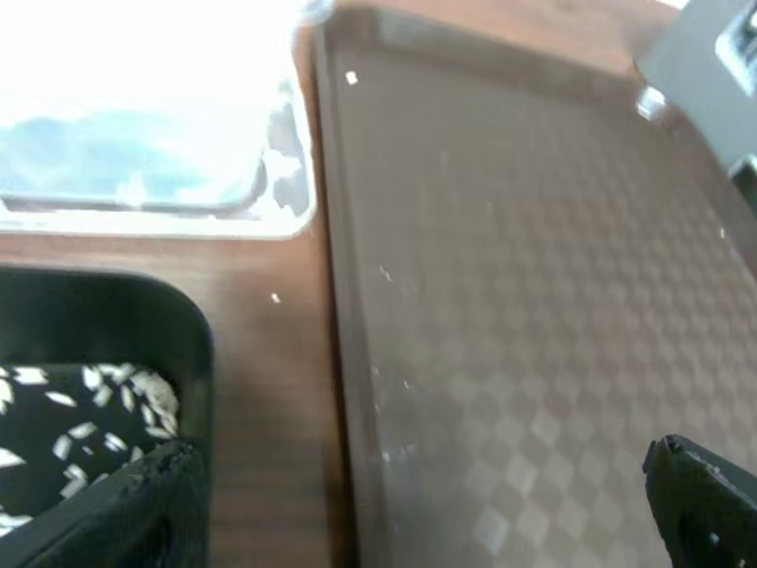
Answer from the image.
Relative to the jaws, the side-to-side position of the brown tray seen at [563, 330] is 7 centimeters right.
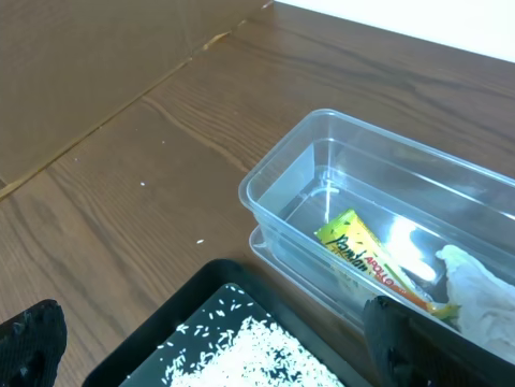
Relative to the jaws, the side-to-side position of the white tissue seen at [505, 316] is 23 centimeters right.
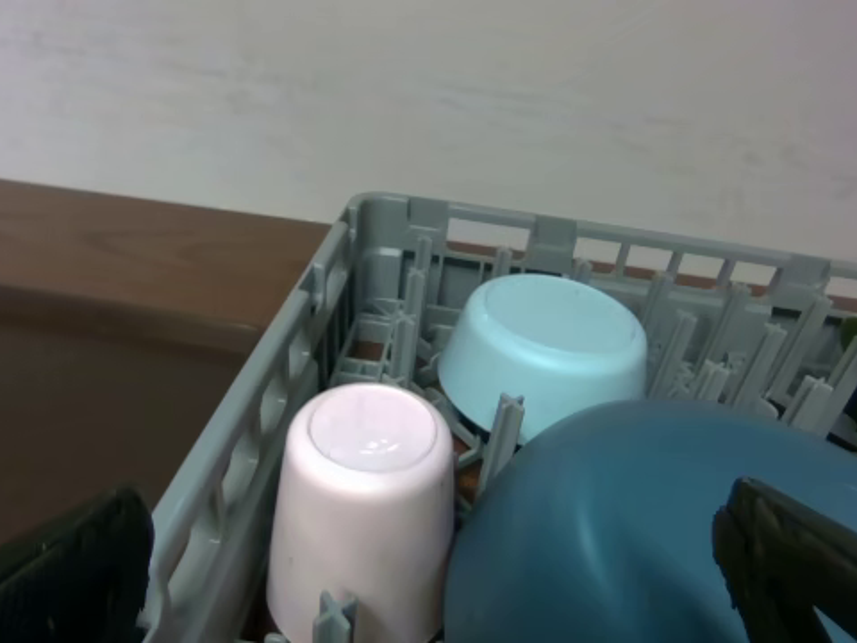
Relative to the jaws, the side-to-side position of the brown tray seen at [40, 393] is 23 centimeters left.
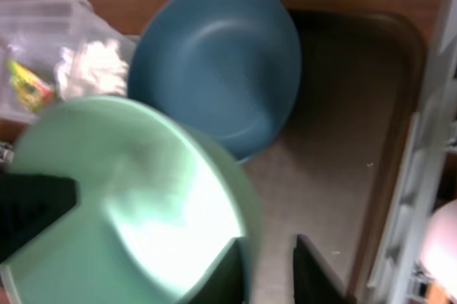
Relative to the jaws, the side-to-side position of the brown tray seen at [322, 174] is 6 centimeters right.
